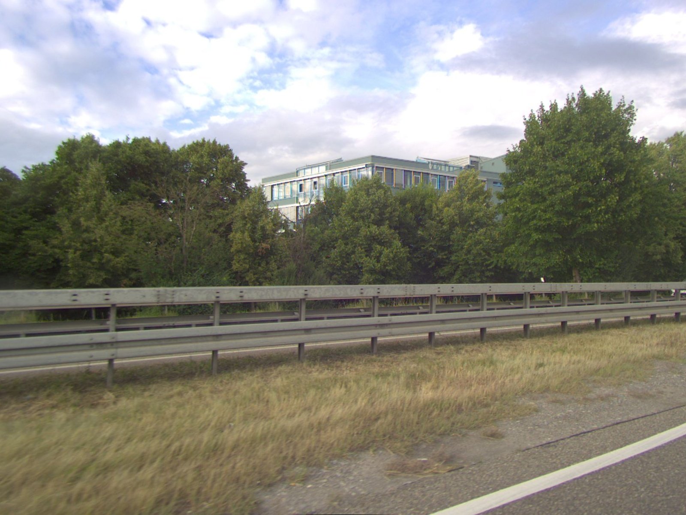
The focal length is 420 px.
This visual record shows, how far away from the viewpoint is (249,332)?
5861mm

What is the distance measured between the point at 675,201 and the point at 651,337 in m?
33.9

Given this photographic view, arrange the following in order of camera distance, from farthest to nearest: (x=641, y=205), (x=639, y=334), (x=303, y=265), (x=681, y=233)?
(x=681, y=233) → (x=641, y=205) → (x=303, y=265) → (x=639, y=334)

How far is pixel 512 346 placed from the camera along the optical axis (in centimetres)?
760

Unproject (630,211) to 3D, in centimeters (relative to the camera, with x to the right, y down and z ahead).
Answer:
(1739, -268, 2537)

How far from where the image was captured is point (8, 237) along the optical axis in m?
25.3

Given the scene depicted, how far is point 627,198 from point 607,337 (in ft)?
70.2

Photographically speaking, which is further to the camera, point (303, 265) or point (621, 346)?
point (303, 265)

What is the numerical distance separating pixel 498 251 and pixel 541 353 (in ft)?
91.1

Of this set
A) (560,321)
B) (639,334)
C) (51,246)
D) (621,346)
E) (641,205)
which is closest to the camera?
(621,346)

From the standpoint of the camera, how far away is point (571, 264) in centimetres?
2892

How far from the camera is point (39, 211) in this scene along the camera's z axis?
2721cm

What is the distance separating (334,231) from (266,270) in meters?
9.94

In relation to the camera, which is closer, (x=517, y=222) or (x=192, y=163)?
(x=517, y=222)

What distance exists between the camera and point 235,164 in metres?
35.0

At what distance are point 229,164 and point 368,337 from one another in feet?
97.1

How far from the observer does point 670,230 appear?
35229 mm

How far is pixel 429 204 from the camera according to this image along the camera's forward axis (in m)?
40.8

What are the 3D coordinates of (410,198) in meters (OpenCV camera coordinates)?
(6.71, -5.52, 41.53)

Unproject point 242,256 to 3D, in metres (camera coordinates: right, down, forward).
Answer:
(-6.66, -0.06, 28.03)

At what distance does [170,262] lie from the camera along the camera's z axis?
57.8 feet

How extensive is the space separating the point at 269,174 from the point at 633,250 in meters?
44.1

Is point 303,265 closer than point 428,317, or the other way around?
point 428,317
